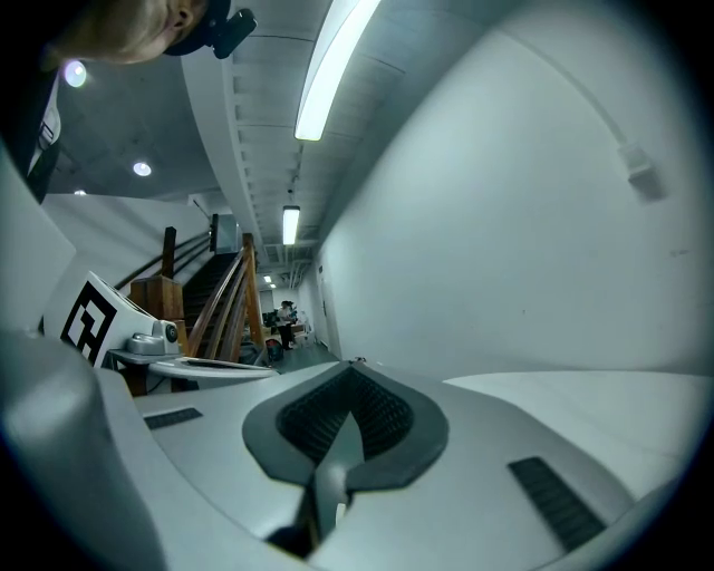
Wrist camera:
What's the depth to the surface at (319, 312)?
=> Around 378.6cm.
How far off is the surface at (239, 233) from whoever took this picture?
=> Around 495.3cm.
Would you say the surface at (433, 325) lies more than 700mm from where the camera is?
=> Yep.
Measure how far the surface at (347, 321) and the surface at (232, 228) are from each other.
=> Around 548.6cm.
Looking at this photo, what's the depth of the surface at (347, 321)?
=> Around 218.2cm.
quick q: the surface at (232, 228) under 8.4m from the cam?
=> Yep.
